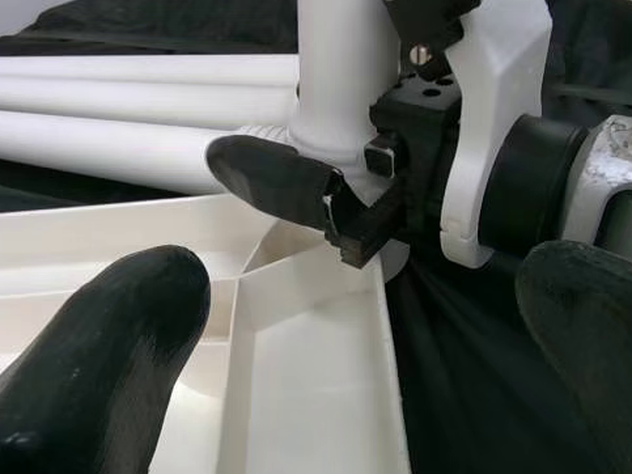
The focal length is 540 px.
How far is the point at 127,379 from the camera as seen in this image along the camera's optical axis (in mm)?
67

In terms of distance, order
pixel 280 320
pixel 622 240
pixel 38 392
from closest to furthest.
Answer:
pixel 38 392 → pixel 622 240 → pixel 280 320

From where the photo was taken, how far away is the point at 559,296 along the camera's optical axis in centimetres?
8.7

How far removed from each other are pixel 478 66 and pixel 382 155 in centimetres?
4.0

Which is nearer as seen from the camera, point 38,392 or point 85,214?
point 38,392

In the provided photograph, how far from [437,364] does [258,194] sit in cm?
9.5

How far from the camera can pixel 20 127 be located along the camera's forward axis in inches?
12.52

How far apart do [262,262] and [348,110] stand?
0.221ft

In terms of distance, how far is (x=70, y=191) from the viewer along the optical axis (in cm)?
31.1

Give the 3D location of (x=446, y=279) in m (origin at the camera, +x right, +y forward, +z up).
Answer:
(0.057, 0.236, -0.019)

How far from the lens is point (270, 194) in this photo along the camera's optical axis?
0.183 metres

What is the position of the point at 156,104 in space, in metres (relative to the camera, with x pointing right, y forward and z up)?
(-0.095, 0.319, 0.079)

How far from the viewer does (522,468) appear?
0.174 meters

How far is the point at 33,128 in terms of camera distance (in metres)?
0.313

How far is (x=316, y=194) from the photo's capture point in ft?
0.558

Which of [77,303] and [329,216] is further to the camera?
[329,216]

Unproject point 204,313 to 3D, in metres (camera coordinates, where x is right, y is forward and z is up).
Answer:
(-0.019, 0.094, -0.013)

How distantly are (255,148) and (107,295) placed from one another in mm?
122

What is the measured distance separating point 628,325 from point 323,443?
11.8 cm

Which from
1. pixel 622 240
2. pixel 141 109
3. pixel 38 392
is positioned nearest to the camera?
pixel 38 392

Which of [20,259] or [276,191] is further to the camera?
[20,259]

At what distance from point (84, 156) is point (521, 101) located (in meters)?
0.229

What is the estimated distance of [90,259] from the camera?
0.788ft
